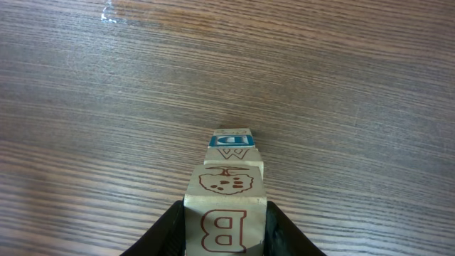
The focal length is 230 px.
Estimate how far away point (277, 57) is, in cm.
19.1
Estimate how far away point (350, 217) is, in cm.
21.8
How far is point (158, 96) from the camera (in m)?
0.20
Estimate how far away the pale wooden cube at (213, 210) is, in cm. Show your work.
Real size ~ 3.0 cm
Edges: (185, 210), (265, 210)
Size in pixels = 265 - 185 = 80 px
Depth = focal length * real size / size in pixels = 230 * 3.0 / 80 = 8.6 cm
